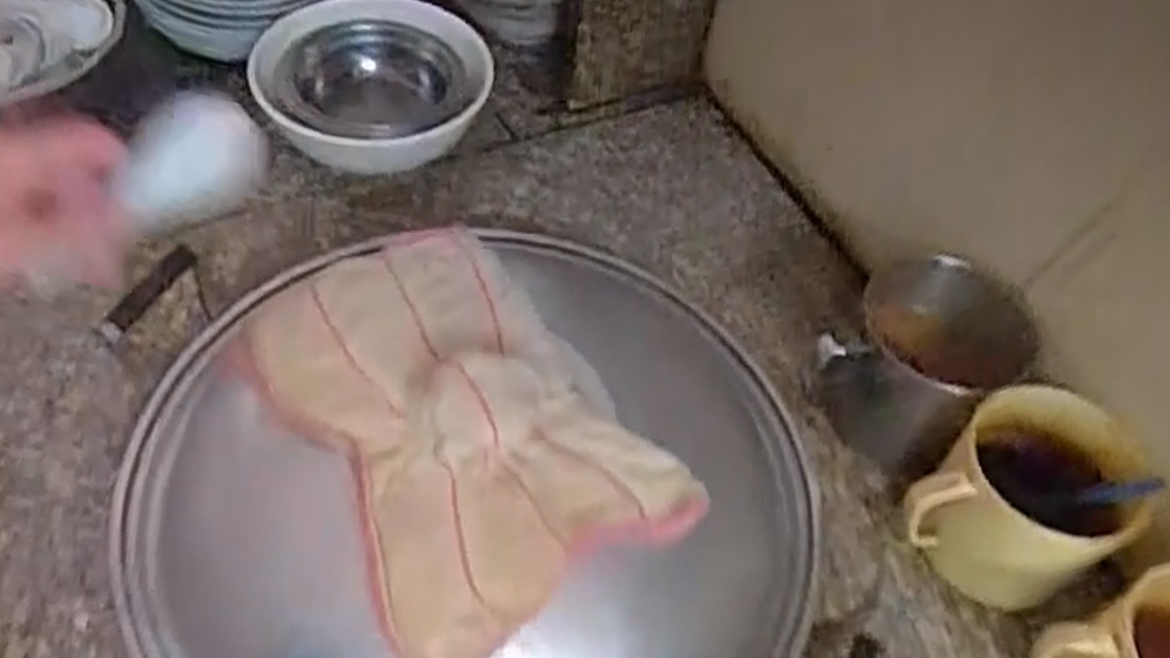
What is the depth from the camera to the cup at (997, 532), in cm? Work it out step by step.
Opposite edges: (1111, 416), (945, 582)
Physical size across the line of sight ≈ 13.3 cm
Size in the image = √((1111 − 945)² + (582 − 416)²) = 235 px
Focal length ≈ 1010 px
Distance from the camera = focal length × physical size ÷ size in the image = 1010 × 13.3 ÷ 235 = 57.2 cm
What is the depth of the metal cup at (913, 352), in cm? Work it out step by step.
Opposite edges: (839, 437), (1004, 279)
Physical size across the line of sight ≈ 14.4 cm
Size in the image = √((1004 − 839)² + (437 − 279)²) = 228 px
Distance from the camera = focal length × physical size ÷ size in the image = 1010 × 14.4 ÷ 228 = 63.8 cm
